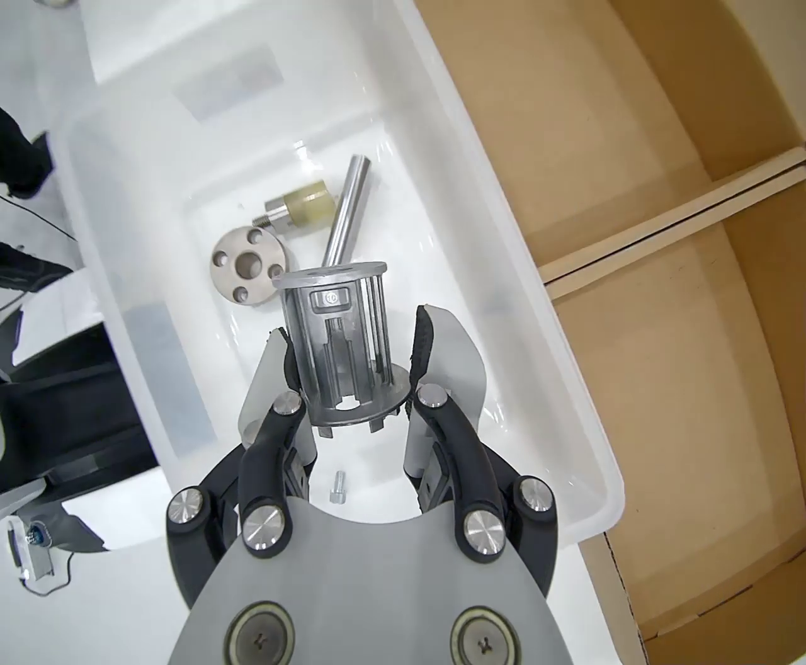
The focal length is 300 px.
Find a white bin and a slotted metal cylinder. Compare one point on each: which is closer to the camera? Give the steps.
White bin: pixel (259, 104), depth: about 22.7 cm
Slotted metal cylinder: pixel (334, 310), depth: about 10.4 cm
Depths: 10.4 < 22.7
Answer: slotted metal cylinder
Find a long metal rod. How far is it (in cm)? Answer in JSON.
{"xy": [359, 165], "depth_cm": 21.7}
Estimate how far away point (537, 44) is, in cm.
21.8
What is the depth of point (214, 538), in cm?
6.5
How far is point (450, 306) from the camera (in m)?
0.227
